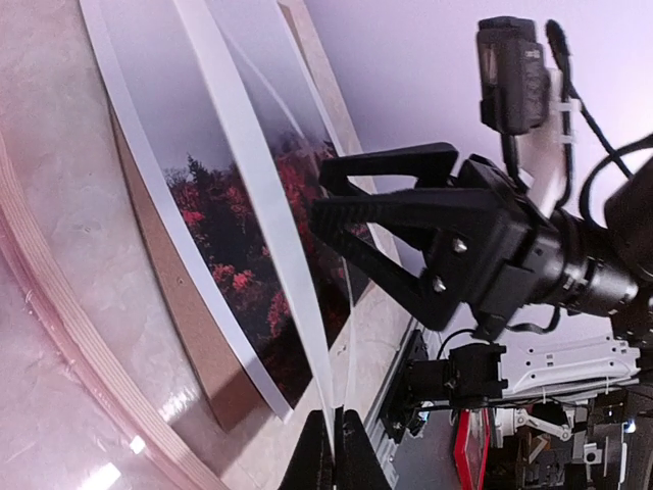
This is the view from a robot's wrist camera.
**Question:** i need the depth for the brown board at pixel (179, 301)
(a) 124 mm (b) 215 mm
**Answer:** b

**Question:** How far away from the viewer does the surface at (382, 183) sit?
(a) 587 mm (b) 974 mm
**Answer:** a

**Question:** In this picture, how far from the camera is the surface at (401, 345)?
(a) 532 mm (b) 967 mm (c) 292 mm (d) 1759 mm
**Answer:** a

